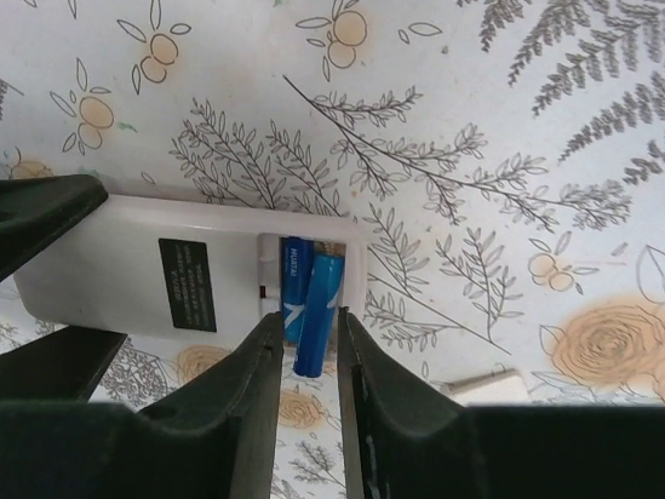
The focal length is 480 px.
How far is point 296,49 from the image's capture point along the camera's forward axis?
0.487 ft

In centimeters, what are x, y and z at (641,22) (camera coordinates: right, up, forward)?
(8.4, 6.2, 13.4)

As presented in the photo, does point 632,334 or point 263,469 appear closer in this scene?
point 263,469

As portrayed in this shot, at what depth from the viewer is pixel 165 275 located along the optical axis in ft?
0.539

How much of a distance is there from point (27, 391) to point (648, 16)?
0.725 ft

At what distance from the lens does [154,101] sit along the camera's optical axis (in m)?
0.162

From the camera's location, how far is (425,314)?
0.192m

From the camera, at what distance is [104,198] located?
6.28 inches

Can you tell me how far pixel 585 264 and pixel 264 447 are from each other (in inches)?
5.14

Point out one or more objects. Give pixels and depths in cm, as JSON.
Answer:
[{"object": "slim white plastic remote control", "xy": [131, 275], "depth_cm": 16.6}]

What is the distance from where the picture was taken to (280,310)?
167mm

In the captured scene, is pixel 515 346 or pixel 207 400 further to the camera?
pixel 515 346

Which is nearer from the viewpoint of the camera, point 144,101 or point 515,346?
point 144,101

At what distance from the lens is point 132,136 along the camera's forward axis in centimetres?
17.0

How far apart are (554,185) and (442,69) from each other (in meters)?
0.054

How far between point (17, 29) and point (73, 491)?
179 millimetres

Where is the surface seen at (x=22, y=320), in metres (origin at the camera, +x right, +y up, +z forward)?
(-0.154, -0.035, 0.227)

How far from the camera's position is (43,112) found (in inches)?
6.68
